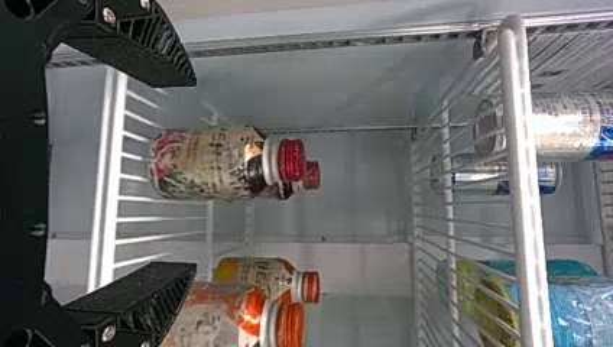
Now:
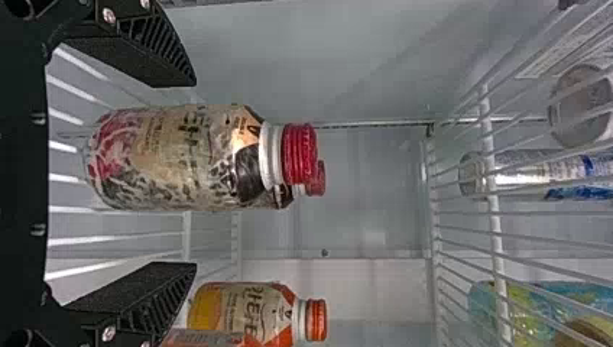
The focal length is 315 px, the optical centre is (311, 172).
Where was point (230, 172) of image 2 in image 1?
[243, 174]
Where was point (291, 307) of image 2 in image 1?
[290, 275]
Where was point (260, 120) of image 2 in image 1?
[264, 137]
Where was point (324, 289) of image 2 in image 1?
[322, 268]
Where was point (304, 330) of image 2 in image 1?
[301, 293]
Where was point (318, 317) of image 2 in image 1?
[312, 284]
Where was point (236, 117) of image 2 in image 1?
[247, 136]
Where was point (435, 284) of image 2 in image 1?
[416, 264]
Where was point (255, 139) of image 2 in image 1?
[260, 151]
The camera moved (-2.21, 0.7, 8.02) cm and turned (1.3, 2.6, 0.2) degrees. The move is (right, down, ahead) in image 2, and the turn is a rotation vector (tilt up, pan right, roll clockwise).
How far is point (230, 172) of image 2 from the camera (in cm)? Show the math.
In image 1: (243, 174)
Lens distortion: small
With the camera's turn undone = (243, 174) rotated by (-1.3, -2.6, -0.2) degrees = (228, 181)
Parallax in y = 181 - 172 = 9 px, too small to triangulate
Depth ≈ 16.8 cm
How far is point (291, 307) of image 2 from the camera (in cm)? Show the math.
In image 1: (290, 275)
Lens distortion: small
With the camera's turn undone = (290, 275) rotated by (-1.3, -2.6, -0.2) degrees = (276, 284)
Parallax in y = 284 - 307 = -23 px
Pixels from centre = 284 - 172 = 112 px
Depth = (focal length · move down - pixels from centre · move ahead) / parallax = (315 · 0.7 - 112 · 8.02) / (-23) = (220.5 - 898.24) / (-23) = -677.74 / (-23) = 29.5 cm
